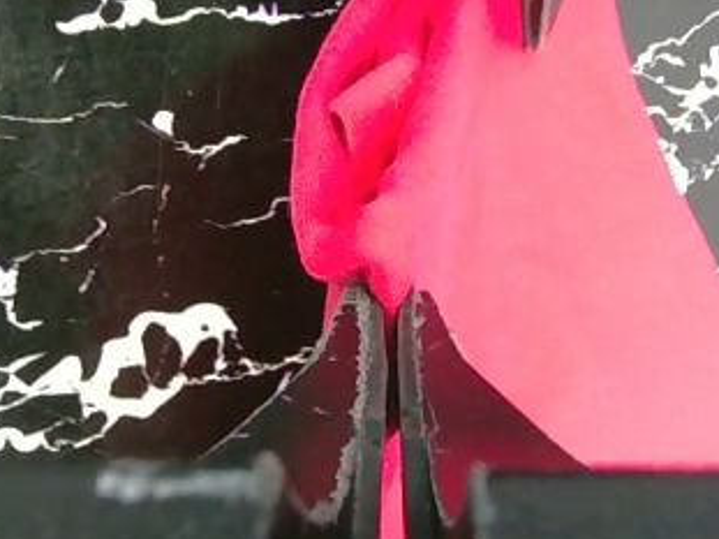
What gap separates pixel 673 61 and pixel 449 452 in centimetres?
29.7

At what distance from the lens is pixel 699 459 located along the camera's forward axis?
0.32m

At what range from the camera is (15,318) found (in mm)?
227

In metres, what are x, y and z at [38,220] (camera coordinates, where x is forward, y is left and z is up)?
(0.229, 0.080, 0.012)

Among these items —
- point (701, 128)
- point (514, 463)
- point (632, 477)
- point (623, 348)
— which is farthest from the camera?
point (701, 128)

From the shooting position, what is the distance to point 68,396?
0.23 metres

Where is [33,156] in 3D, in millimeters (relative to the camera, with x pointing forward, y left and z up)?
(229, 82, 29)

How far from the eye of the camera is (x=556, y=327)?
28.0cm

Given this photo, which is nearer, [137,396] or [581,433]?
[137,396]

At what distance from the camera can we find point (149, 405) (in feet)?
0.80

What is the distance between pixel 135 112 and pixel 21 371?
0.235ft

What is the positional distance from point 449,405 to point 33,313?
161 mm

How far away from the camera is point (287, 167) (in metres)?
0.26

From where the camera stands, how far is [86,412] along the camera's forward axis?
236mm

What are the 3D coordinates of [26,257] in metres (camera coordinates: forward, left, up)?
(0.228, 0.082, 0.003)

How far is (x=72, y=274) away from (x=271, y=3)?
9.5 cm

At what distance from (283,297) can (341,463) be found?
0.18 meters

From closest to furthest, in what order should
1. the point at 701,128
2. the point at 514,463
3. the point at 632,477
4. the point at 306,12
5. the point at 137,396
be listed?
the point at 632,477 < the point at 514,463 < the point at 137,396 < the point at 306,12 < the point at 701,128

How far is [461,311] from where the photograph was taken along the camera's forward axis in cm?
25.9

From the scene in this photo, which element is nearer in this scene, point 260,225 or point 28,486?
point 28,486

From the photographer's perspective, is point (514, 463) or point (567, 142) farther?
point (567, 142)

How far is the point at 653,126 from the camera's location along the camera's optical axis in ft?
0.99

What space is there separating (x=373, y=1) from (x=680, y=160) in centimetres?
17.1
